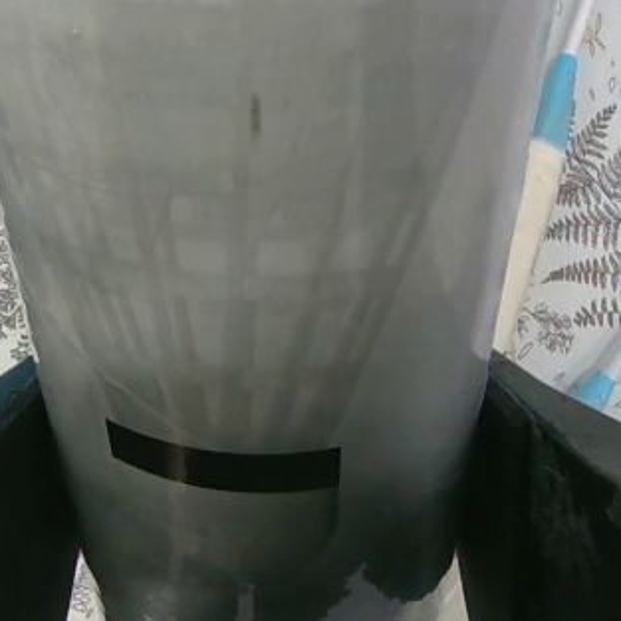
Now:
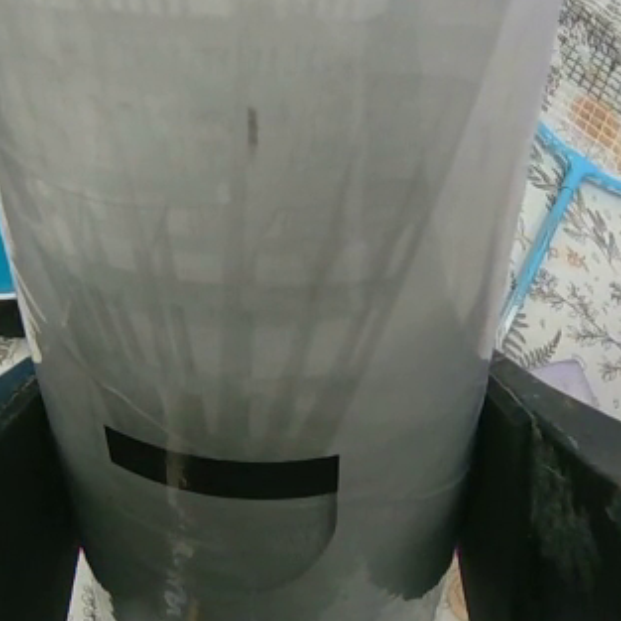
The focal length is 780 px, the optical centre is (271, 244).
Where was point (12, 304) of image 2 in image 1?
hidden
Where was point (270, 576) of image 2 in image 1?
moved
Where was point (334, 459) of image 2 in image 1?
moved
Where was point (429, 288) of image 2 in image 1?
moved
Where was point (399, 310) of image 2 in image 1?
moved
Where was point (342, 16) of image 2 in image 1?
moved
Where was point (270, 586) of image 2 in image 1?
moved
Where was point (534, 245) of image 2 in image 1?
out of view
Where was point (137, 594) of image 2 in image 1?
on the gripper
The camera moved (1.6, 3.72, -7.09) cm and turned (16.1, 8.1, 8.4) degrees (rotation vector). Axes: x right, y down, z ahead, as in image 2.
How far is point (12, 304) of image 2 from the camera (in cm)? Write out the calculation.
Match in image 1: hidden, so can't triangulate
Depth by eye ≈ 33.7 cm
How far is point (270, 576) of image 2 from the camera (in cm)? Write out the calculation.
Match in image 1: it moved, so can't triangulate
Depth by eye ≈ 9.4 cm
